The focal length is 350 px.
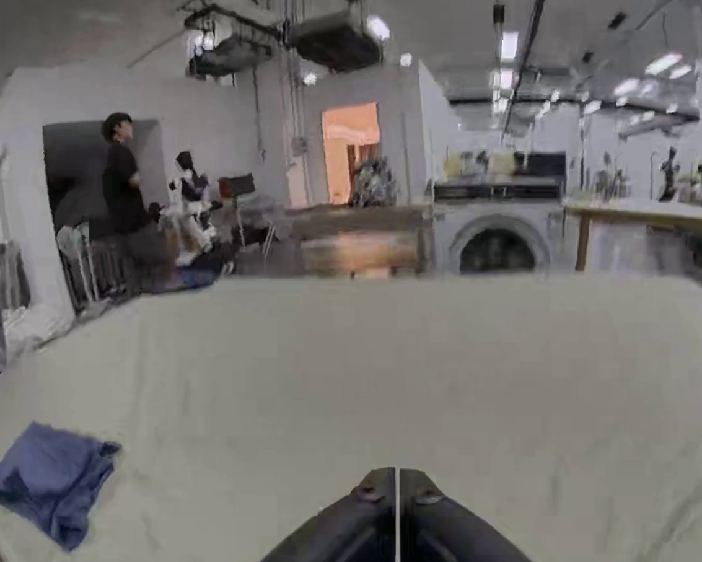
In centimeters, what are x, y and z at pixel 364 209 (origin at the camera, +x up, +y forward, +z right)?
(37.8, 184.9, 6.8)

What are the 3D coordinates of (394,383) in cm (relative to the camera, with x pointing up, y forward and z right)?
(-16.7, 55.5, 6.9)

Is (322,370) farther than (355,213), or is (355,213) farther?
(355,213)

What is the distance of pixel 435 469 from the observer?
14.31 inches

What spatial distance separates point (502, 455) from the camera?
0.36 m

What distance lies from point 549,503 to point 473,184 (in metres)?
1.39

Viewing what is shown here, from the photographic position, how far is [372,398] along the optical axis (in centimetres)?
52.6

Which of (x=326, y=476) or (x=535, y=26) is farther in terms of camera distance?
(x=535, y=26)

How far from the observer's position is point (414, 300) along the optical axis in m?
0.93

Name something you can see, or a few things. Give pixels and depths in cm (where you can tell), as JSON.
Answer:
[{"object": "green table", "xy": [445, 374], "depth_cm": 55.7}, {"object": "crumpled blue shirt", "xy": [48, 478]}]

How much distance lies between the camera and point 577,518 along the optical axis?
9.66 inches

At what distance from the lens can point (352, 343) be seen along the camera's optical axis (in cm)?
71.9

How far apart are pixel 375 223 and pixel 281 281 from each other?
0.68 m

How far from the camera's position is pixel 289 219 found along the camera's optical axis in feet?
6.50

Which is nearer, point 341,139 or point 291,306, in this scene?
point 291,306

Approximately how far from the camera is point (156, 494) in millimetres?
362

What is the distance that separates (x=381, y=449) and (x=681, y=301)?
0.89 m

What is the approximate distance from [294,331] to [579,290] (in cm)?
75.8
